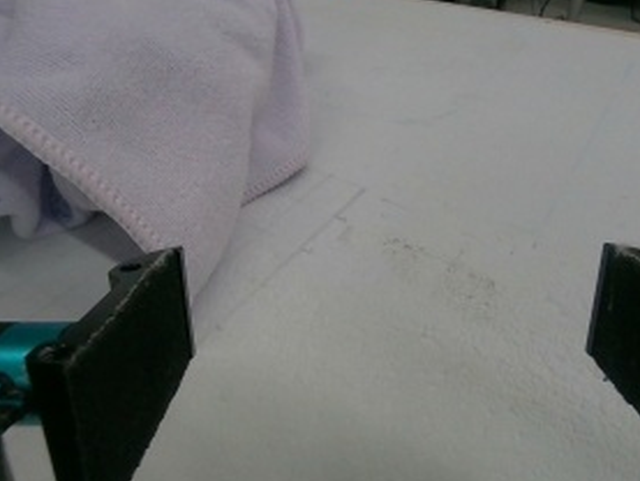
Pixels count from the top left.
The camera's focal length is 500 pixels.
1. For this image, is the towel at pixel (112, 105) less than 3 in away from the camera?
No
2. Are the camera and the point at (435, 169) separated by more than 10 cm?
Yes
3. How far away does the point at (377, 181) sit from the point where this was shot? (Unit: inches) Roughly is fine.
9 in
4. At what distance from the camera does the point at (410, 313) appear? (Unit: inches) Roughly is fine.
7 in
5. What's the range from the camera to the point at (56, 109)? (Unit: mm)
163 mm
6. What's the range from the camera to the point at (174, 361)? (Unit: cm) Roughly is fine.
9 cm
